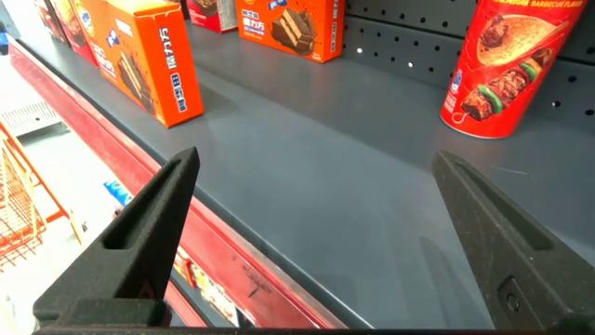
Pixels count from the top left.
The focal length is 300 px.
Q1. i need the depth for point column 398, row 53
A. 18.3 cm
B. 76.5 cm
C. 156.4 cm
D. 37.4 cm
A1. D

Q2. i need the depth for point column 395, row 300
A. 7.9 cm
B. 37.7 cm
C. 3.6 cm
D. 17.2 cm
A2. D

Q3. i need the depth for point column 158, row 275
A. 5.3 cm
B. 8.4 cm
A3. B

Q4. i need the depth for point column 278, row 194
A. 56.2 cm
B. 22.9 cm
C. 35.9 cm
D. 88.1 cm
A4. B

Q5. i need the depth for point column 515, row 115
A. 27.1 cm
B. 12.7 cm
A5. A

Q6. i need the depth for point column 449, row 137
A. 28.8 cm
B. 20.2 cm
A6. A

